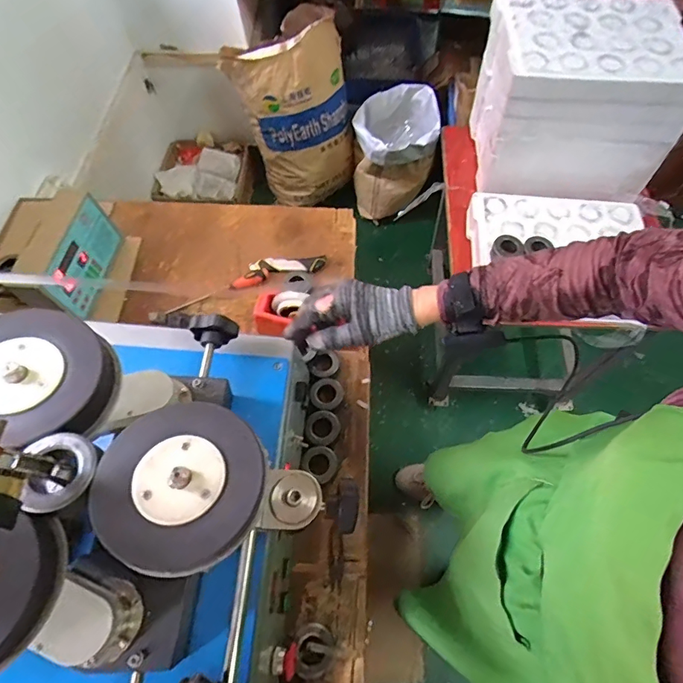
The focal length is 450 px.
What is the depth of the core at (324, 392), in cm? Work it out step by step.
Endpoints: (308, 394), (344, 394)
Actual size ≈ 6.7 cm
Size in pixels = 344 − 308 = 36 px
Depth = focal length × actual size / size in pixels = 450 × 6.7 / 36 = 83.8 cm
